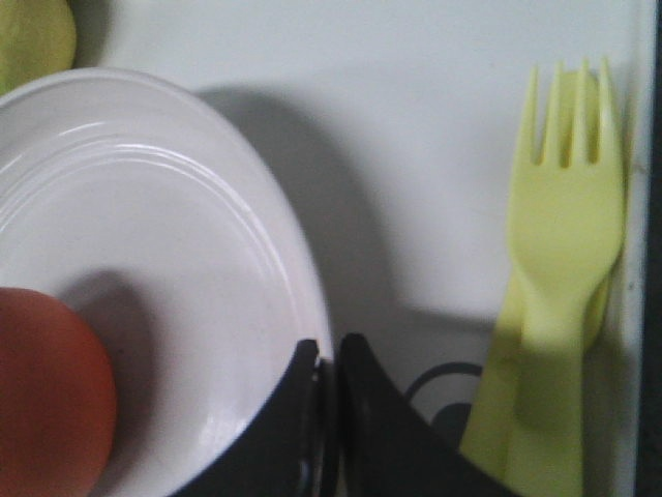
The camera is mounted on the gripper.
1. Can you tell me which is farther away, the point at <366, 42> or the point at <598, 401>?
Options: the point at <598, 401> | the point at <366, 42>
the point at <366, 42>
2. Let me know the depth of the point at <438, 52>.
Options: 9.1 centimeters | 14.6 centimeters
14.6 centimeters
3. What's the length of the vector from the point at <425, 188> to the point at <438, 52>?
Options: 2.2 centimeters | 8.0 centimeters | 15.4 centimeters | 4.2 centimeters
4.2 centimeters
